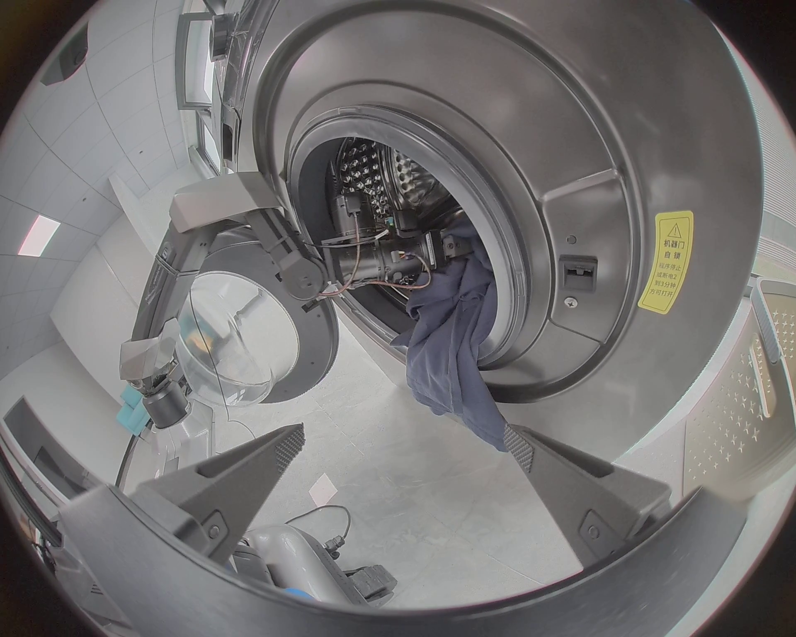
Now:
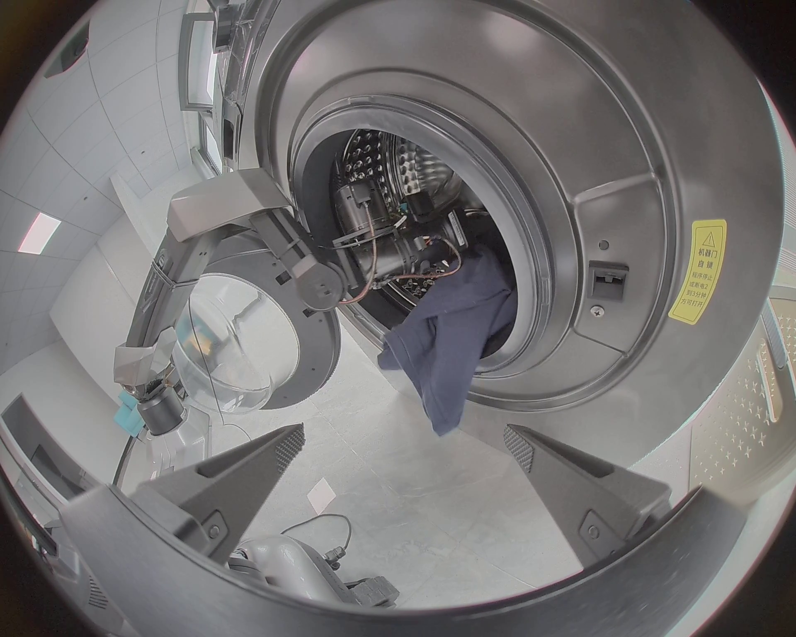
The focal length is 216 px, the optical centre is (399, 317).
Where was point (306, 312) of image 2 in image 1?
[305, 308]
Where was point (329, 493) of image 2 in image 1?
[330, 487]
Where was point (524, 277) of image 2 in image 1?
[500, 271]
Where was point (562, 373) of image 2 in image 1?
[544, 363]
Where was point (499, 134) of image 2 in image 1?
[471, 142]
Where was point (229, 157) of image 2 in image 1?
[228, 159]
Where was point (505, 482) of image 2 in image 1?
[499, 473]
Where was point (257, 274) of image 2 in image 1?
[257, 272]
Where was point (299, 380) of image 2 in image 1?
[299, 374]
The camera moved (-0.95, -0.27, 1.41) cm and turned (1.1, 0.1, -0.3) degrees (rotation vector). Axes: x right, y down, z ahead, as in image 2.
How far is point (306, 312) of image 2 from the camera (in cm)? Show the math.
Same point in image 1: (305, 308)
Lens distortion: small
Corrected for the turn = (305, 308) rotated by (-1.1, -0.1, 0.3) degrees = (305, 312)
Shift in x = 305 - 306 = -1 px, too small to triangulate
Estimated depth ≈ 38.3 cm
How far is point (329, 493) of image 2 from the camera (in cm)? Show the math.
Same point in image 1: (330, 487)
Lens distortion: too large to triangulate
Estimated depth ≈ 51.4 cm
